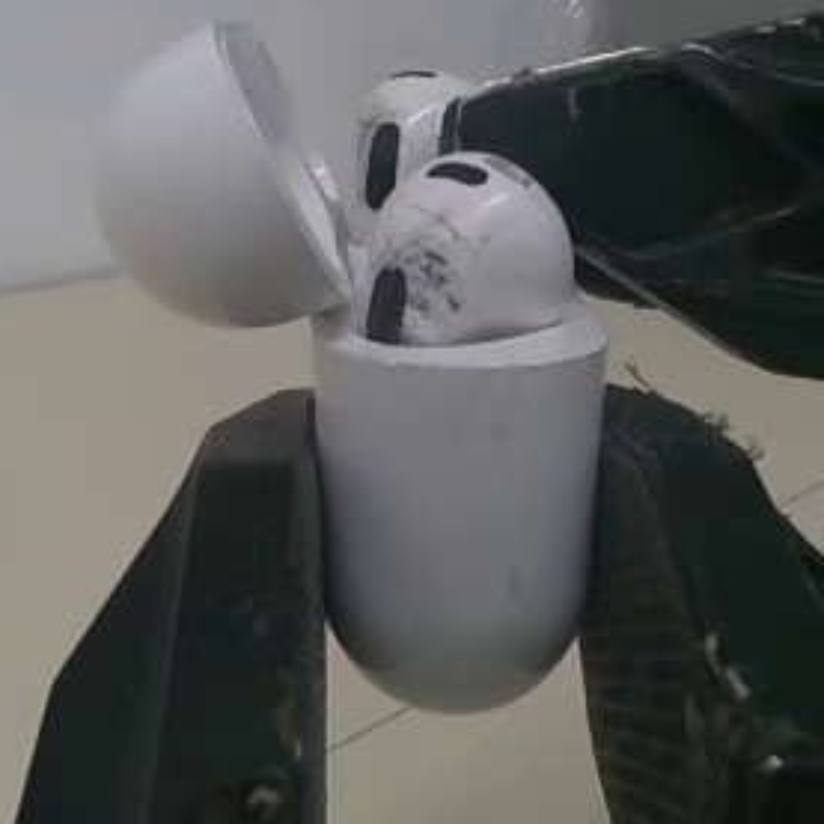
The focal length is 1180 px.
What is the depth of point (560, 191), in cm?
8.2
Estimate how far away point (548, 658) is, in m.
0.082
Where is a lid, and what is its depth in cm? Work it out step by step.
Position in the image: (215, 182)
Edge pixels: (147, 62), (273, 322)
Span in the image = √((273 - 147)² + (322 - 62)²) = 289 px
True span ≈ 2.0 cm
Distance from the camera = focal length × true span / span in the image = 1180 × 2.0 / 289 = 8.2 cm
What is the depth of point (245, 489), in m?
0.076
